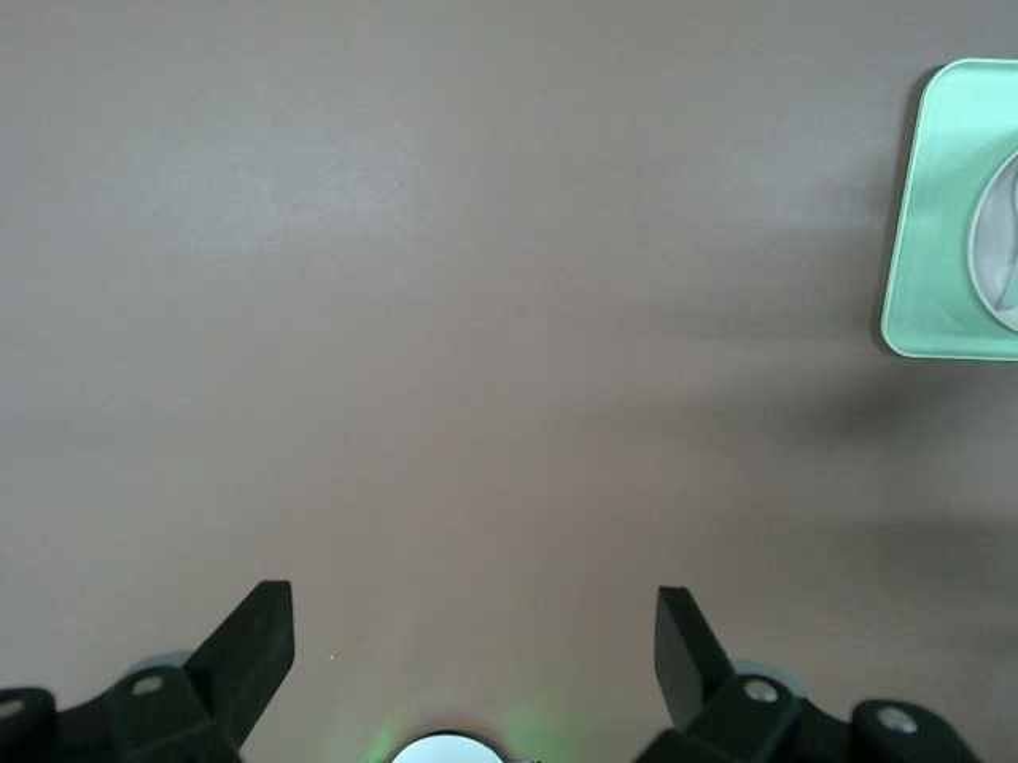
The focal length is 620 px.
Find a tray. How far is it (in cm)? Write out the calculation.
Location: (939, 223)
Endpoints: (948, 64), (948, 358)
Size in the image = 358 − 64 = 294 px
True size ≈ 26.7 cm
Distance = focal length × true size ÷ size in the image = 620 × 26.7 ÷ 294 = 56.3 cm
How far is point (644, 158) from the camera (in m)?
0.564
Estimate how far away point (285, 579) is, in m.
0.660
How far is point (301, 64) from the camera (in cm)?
54.6
